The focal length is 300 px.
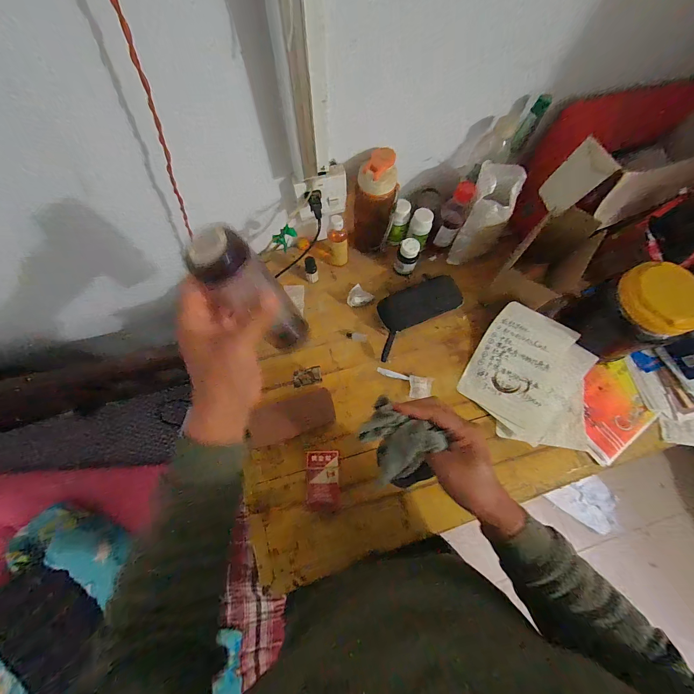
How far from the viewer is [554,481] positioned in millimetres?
507

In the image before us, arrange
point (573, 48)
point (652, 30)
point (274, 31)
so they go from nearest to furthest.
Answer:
point (274, 31), point (652, 30), point (573, 48)

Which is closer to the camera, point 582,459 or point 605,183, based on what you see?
point 605,183

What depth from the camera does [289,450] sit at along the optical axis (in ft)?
1.675

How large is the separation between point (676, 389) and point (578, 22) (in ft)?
1.986

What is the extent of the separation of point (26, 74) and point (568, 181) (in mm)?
754

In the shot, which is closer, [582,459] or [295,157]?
[295,157]

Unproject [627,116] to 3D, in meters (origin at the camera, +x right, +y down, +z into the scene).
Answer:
(0.398, -0.328, 0.425)

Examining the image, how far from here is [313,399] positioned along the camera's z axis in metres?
0.530

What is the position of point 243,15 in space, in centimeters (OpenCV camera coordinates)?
(-10.2, -32.7, 29.5)

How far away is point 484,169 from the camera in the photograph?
50.1cm

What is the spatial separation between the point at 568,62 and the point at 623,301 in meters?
0.359

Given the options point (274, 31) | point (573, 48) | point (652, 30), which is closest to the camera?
point (274, 31)

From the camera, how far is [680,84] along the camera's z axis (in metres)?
0.365

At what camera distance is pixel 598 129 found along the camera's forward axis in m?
0.458

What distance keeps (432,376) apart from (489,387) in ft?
0.334

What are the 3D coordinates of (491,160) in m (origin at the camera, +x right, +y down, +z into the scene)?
(0.253, -0.326, 0.521)

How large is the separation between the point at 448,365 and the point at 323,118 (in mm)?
437

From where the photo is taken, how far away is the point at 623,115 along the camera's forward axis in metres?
0.428

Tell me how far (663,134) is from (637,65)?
0.096 m

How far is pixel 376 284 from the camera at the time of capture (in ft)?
2.067

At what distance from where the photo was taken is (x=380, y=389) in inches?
21.47

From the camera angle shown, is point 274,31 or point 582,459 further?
point 582,459
